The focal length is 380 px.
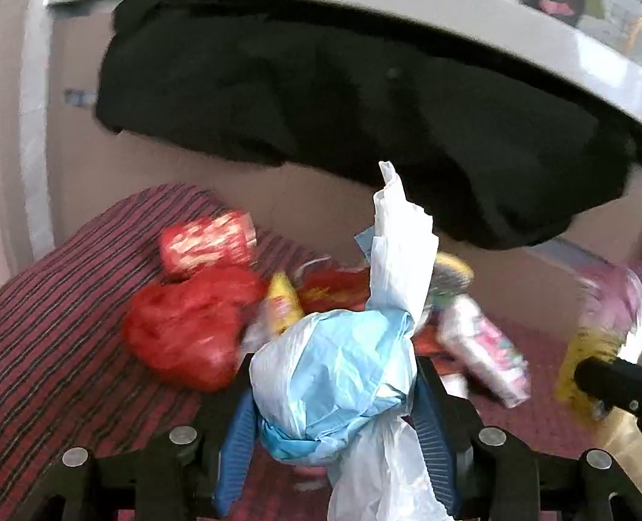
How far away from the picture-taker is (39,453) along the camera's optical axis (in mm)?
165

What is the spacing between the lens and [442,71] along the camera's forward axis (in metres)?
0.300

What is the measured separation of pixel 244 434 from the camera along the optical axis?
87mm

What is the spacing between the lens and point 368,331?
101 mm

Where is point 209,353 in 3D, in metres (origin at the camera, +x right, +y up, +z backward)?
(-0.068, -0.056, -0.214)

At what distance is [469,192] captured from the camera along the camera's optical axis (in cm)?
31.0

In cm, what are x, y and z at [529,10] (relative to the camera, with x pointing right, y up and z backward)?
(18.6, 22.9, -24.3)

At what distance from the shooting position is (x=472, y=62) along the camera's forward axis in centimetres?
30.4

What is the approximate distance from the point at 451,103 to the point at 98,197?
0.543 meters

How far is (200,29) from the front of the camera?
0.351m

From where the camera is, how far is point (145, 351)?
211 mm

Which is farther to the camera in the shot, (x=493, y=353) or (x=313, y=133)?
(x=313, y=133)

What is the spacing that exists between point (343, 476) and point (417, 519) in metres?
0.027

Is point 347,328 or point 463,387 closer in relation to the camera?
point 347,328

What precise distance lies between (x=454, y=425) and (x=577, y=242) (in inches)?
14.39

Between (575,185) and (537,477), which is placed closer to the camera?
(537,477)

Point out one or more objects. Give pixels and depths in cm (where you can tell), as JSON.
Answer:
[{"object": "red paper cup", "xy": [208, 241], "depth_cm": 32.2}, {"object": "red plastic bag", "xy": [189, 329], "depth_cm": 21.8}, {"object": "red plaid cloth", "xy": [0, 372]}, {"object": "black garment", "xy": [366, 128], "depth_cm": 33.9}]

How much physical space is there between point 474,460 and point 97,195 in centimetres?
64.2
